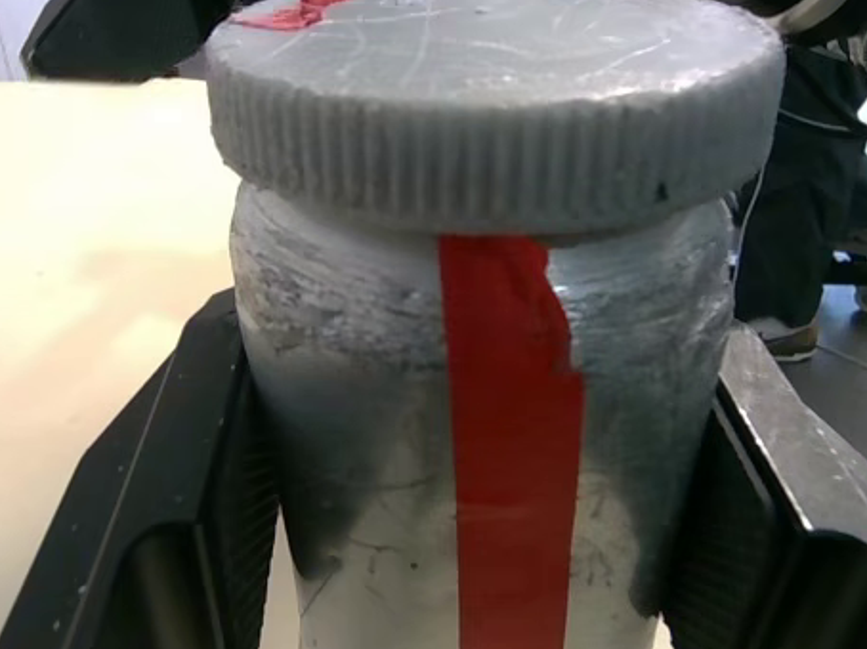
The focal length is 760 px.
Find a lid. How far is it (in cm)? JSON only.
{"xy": [493, 83], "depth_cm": 5.5}
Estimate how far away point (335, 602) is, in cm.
7.6
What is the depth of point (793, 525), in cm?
5.7
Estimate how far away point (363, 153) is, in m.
0.054
